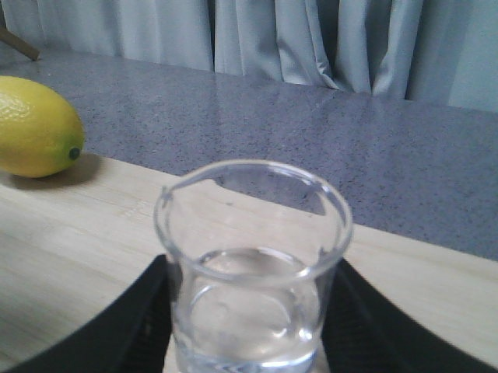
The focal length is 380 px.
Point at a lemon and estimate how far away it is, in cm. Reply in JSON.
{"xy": [42, 135], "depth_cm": 23.7}
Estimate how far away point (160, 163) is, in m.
0.329
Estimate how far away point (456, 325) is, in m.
0.163
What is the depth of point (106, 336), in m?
0.072
